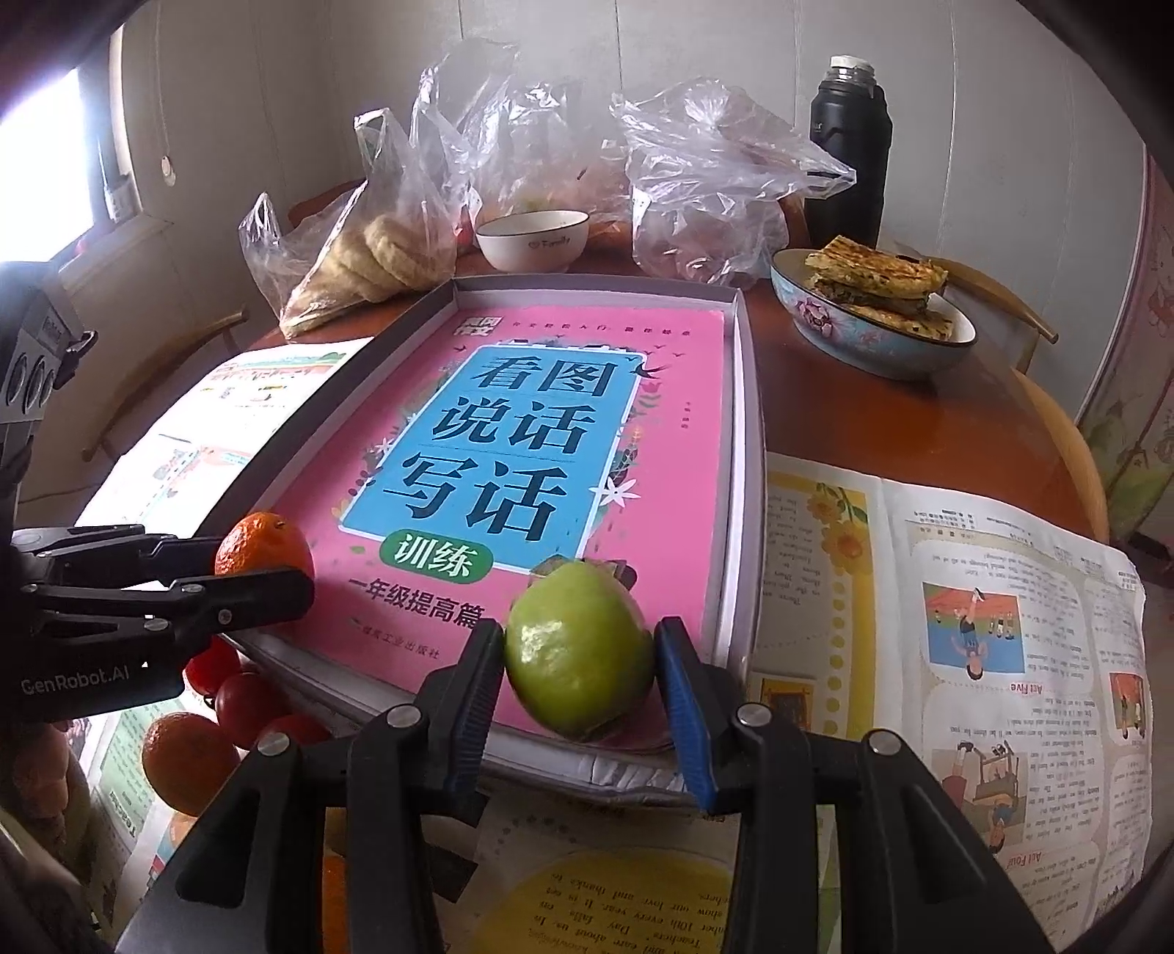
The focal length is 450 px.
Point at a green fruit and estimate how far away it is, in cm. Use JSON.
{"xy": [577, 637], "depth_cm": 9.3}
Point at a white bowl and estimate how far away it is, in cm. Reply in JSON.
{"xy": [527, 240], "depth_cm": 35.0}
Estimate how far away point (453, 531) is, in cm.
18.2
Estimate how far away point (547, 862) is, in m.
0.105
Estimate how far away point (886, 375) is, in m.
0.264
